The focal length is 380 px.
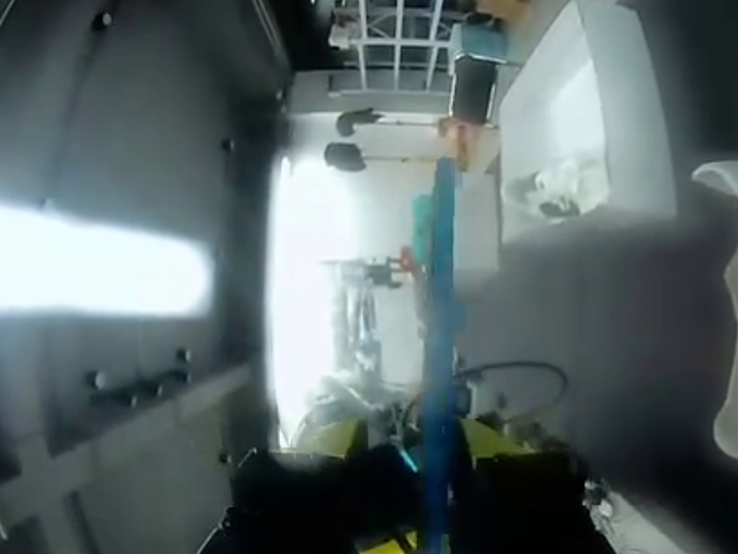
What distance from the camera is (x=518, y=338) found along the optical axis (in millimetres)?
861

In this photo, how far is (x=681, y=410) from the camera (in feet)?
0.94

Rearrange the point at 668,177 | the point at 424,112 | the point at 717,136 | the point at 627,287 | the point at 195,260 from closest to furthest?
1. the point at 717,136
2. the point at 668,177
3. the point at 627,287
4. the point at 195,260
5. the point at 424,112

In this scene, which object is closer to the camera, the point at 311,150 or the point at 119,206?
the point at 119,206

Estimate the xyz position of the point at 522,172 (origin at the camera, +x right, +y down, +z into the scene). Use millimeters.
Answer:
(252, -176, 582)

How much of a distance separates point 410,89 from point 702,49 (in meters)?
5.08

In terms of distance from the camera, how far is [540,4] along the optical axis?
2.11 meters

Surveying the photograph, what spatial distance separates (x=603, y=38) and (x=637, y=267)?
29.1cm

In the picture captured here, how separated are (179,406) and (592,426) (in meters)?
3.63

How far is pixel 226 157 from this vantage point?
4476 millimetres

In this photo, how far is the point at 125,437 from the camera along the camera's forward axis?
2.33 meters

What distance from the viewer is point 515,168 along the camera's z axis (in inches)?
24.36

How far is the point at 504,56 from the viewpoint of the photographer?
118.78 inches

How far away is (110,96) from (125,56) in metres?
0.36

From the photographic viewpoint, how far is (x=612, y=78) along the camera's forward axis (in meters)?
0.32

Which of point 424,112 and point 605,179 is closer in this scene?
point 605,179

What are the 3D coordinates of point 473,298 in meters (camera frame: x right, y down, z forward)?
(0.384, 0.080, 1.371)
